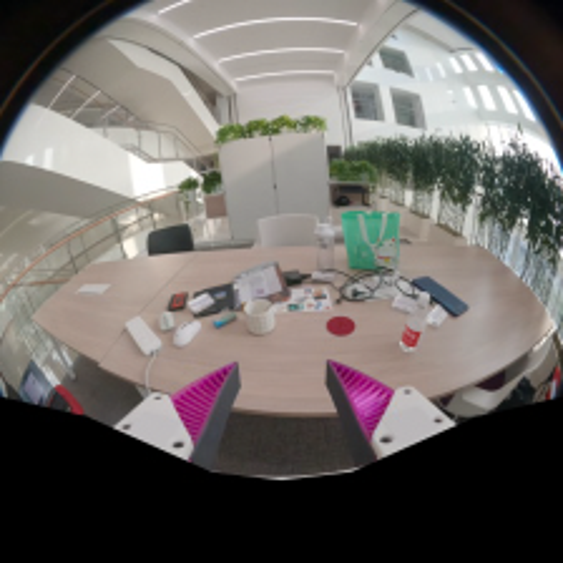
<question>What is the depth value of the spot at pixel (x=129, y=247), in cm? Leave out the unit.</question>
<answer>346.5</answer>
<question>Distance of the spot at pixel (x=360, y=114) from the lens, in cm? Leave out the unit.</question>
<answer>495.3</answer>
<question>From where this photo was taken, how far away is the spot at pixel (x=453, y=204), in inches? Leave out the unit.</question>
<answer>90.4</answer>
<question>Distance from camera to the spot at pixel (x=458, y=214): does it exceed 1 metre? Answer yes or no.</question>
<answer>yes</answer>
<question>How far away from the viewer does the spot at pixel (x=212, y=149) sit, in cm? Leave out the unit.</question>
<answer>576.0</answer>
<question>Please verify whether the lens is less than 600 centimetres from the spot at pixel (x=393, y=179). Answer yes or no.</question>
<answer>yes</answer>
